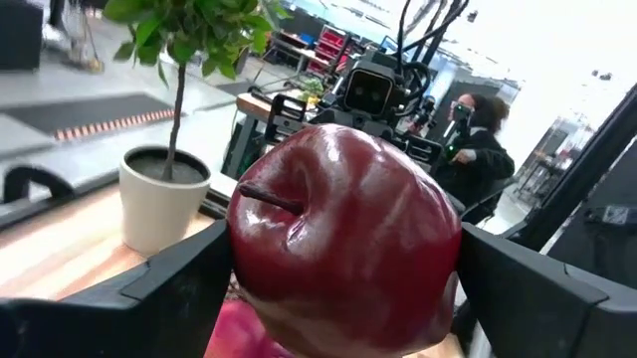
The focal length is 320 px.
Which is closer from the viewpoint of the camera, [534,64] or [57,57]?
[57,57]

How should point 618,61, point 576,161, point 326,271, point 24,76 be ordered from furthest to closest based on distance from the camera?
point 618,61 > point 24,76 > point 576,161 > point 326,271

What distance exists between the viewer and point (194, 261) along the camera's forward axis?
75 millimetres

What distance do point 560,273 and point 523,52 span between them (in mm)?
5222

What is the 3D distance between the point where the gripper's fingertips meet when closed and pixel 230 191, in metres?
0.668

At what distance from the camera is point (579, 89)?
13.267 feet

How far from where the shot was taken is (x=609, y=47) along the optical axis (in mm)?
3831

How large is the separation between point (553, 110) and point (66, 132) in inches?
206.98

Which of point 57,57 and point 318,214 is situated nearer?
point 318,214

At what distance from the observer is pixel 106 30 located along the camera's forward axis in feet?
15.976

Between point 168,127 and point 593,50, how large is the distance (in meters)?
4.959

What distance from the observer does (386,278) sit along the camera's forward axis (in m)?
0.082

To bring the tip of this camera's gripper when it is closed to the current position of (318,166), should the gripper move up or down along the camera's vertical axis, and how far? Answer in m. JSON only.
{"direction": "up", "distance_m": 0.023}

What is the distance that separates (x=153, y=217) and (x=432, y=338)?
465mm

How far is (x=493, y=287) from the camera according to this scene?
0.084 m

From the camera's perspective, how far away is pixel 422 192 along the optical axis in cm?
8.8

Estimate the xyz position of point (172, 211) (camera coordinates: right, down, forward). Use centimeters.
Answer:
(-21.6, 4.3, 47.0)

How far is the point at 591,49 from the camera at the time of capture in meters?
3.903

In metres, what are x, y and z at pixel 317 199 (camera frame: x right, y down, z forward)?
(-0.001, 0.005, 0.086)

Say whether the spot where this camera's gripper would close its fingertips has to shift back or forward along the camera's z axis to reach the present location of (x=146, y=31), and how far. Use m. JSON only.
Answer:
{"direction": "forward", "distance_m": 0.224}

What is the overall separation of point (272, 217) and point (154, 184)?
0.403 meters

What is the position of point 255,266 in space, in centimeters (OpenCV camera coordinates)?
(-1.8, 2.3, 8.8)

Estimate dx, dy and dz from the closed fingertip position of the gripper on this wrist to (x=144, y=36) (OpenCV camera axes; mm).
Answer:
(-195, -172, 226)

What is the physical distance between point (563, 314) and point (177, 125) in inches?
18.96

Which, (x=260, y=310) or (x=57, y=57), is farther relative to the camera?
(x=57, y=57)

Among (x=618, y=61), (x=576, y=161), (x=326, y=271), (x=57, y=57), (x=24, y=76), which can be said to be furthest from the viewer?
(x=618, y=61)

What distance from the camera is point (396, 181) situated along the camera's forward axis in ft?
0.281
